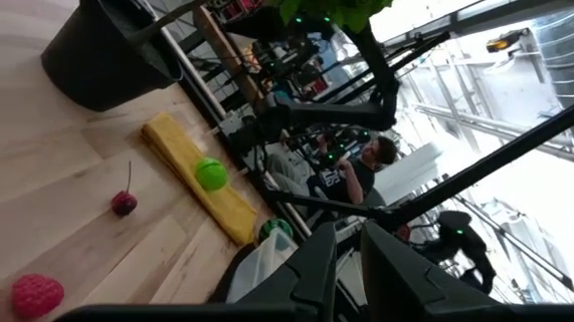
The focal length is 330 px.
If y coordinates were measured upward from the bottom edge of the photo, which of the raspberry or the green ball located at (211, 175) would have the larger y?
the green ball
If the robot grabbed at the view's centre and missed the raspberry, on which side of the raspberry did that attempt land, left or right?
right
If someone wants to set a spoon beside the green ball on the same side as the gripper, which side, right or left, in the camera's view should they use?
right
If a lamp at the camera lit two equally pale objects, which would get more light, the raspberry or the green ball?
the raspberry
With view-space z negative in front of the camera, would the green ball or the raspberry have a z of smaller magnitude? Answer the raspberry or the green ball.
the raspberry
